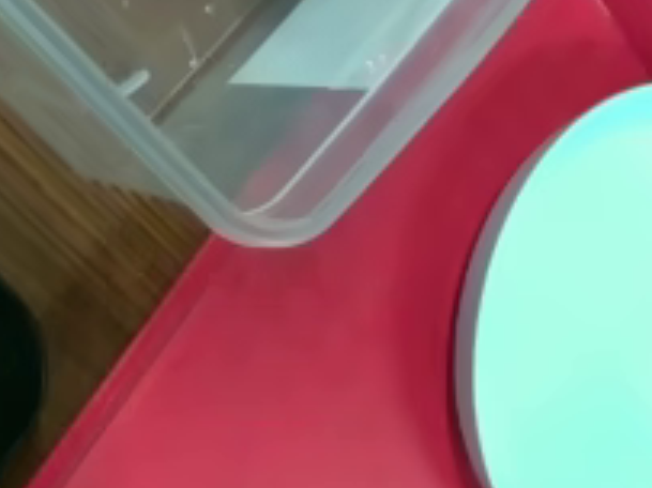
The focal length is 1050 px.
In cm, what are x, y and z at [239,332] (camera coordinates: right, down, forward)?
(-2.7, 2.6, 31.2)

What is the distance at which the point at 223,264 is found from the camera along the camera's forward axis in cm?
30.8

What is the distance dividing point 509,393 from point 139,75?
0.568 ft

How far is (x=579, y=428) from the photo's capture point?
0.395 meters

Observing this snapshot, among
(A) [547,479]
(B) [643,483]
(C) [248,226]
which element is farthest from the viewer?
(B) [643,483]

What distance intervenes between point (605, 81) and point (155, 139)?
9.62 inches

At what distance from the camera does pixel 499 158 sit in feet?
1.198

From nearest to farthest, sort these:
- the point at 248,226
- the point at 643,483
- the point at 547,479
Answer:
the point at 248,226, the point at 547,479, the point at 643,483

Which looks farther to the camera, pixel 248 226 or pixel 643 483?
pixel 643 483

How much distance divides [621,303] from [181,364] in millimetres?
182

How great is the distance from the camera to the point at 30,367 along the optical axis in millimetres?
239

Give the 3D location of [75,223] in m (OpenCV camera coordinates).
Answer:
(-0.069, -0.006, 0.282)

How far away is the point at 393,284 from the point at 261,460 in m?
0.071

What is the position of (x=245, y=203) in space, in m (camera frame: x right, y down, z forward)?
(-0.016, -0.008, 0.206)

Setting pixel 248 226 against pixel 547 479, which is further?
pixel 547 479

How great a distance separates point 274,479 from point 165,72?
0.129 meters

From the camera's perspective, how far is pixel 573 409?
392mm

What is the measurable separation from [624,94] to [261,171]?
0.657ft

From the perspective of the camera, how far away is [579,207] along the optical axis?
38.6 cm

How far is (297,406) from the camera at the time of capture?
32.6 cm

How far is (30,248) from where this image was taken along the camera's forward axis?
0.275 m

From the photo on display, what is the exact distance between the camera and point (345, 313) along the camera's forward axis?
0.333m
